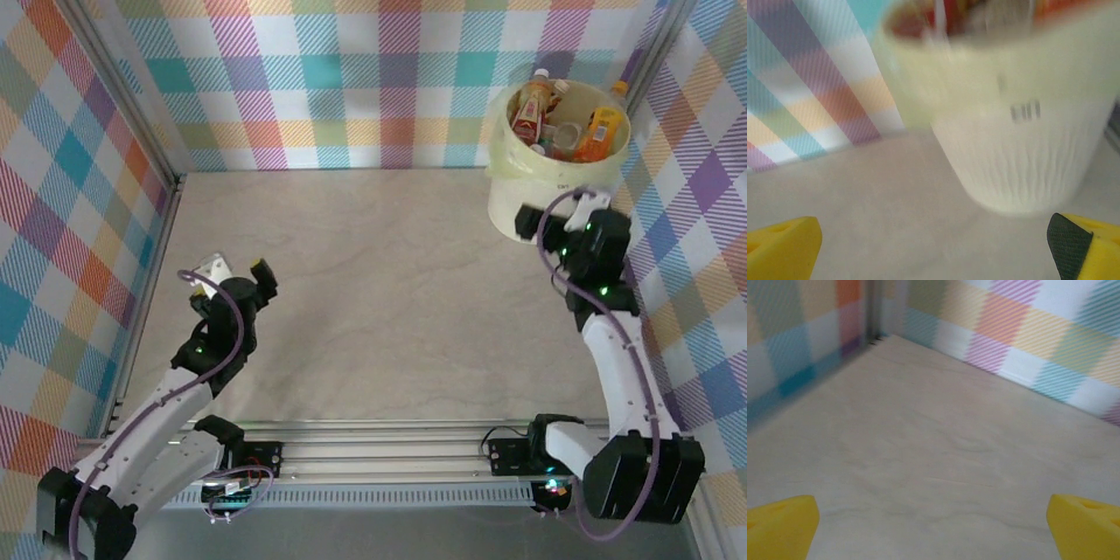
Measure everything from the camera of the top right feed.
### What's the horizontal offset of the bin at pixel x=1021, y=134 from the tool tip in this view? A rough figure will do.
8 centimeters to the right

